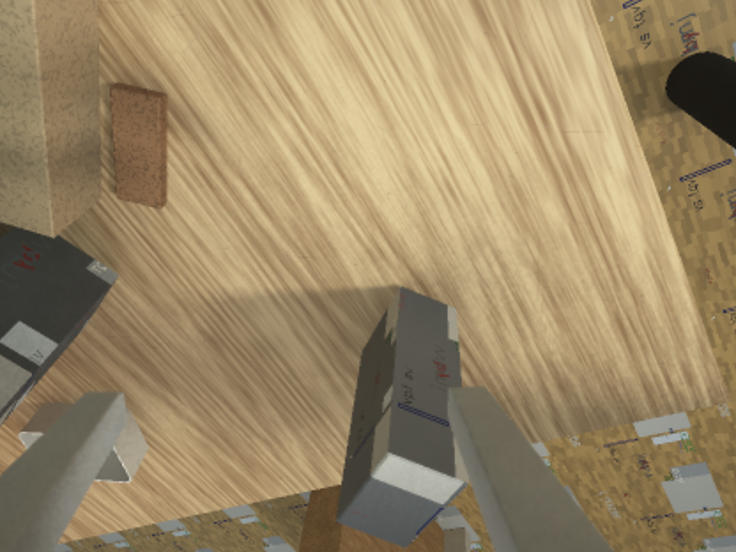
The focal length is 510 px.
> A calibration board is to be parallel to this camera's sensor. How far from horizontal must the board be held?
Approximately 36°
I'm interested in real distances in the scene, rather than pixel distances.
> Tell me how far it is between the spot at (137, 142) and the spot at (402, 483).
Approximately 20.0 cm
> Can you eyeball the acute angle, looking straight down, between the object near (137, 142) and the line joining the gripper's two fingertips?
Approximately 79°
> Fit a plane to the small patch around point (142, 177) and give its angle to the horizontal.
Approximately 0°
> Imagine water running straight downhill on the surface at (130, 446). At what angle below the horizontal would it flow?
Approximately 90°
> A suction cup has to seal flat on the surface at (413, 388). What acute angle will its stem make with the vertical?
Approximately 90°
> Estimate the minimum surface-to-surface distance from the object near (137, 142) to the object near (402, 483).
Approximately 13.8 cm
